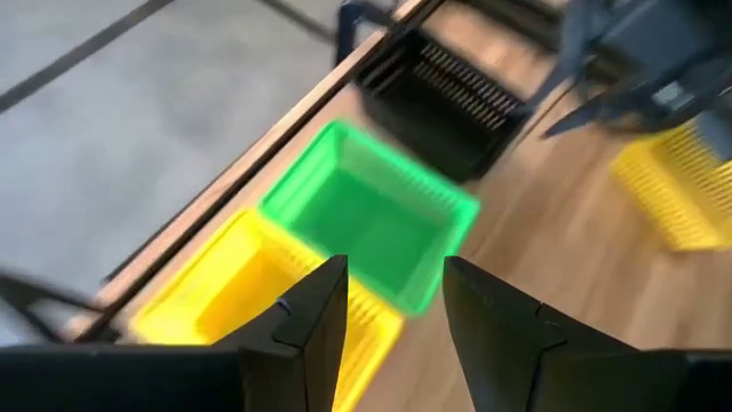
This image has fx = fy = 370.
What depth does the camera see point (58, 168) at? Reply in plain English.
Point (58, 168) is at a depth of 127.8 cm.
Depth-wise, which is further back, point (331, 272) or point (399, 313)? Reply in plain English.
Of point (331, 272) and point (399, 313), the more distant from the viewpoint is point (399, 313).
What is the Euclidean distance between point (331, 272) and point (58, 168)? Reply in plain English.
Point (331, 272) and point (58, 168) sit about 160.7 cm from each other.
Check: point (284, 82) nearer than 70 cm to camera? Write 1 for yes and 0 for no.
0
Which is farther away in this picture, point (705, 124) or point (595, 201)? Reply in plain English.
Of the pair point (705, 124) and point (595, 201), the one farther out is point (595, 201).
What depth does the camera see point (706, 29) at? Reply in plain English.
In camera coordinates, point (706, 29) has a depth of 22.6 cm.
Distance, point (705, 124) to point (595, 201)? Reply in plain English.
The straight-line distance between point (705, 124) and point (595, 201) is 20.9 cm.
